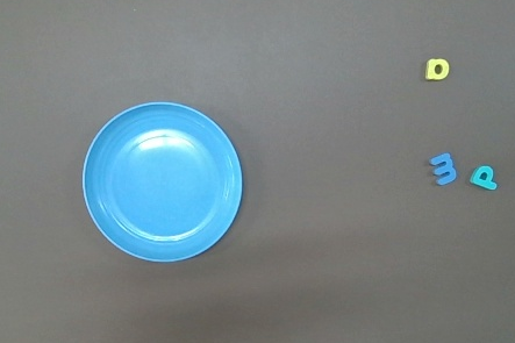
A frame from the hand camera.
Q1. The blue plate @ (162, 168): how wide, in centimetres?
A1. 19.5

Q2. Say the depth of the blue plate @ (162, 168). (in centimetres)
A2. 57.1

